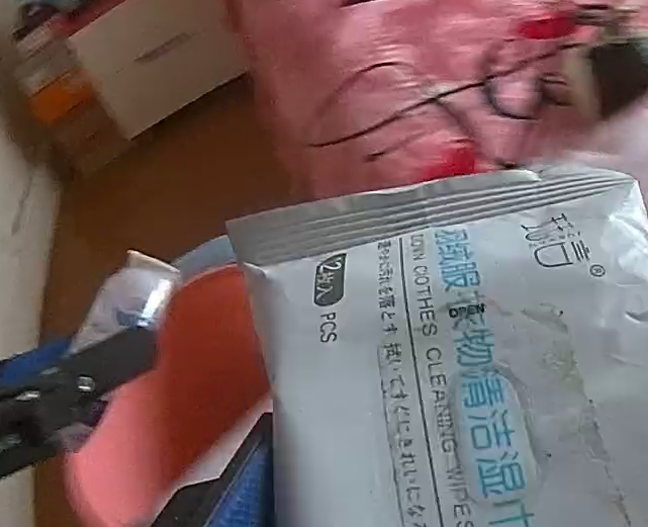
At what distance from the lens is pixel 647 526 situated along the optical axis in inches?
3.10

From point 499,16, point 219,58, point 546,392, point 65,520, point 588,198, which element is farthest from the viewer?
point 219,58

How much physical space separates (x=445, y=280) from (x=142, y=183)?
1790 millimetres

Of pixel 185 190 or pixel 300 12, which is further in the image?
pixel 185 190

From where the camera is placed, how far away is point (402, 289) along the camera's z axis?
12.0 cm

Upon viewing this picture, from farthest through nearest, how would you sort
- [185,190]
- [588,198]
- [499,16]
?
[185,190] → [499,16] → [588,198]

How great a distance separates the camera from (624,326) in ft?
0.329

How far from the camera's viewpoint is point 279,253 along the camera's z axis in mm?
137

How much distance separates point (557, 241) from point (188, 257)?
463 mm

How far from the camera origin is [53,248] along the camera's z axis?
1792 mm

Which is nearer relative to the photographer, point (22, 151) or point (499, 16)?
point (499, 16)

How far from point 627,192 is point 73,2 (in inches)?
81.19

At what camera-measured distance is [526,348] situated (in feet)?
0.339

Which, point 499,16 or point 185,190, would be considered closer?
point 499,16

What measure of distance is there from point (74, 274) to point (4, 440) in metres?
1.571

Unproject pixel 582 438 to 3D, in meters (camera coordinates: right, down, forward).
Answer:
(0.040, 0.028, 0.091)

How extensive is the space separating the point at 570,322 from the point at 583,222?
0.99 inches

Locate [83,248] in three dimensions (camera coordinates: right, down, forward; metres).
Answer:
(-0.700, -0.041, 1.700)

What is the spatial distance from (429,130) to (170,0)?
4.740 feet

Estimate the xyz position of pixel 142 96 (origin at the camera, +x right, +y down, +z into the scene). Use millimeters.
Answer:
(-586, -499, 1837)

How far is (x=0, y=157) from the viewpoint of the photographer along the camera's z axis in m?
1.735

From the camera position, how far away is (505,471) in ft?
0.299

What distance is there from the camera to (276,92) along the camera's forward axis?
88.4 centimetres
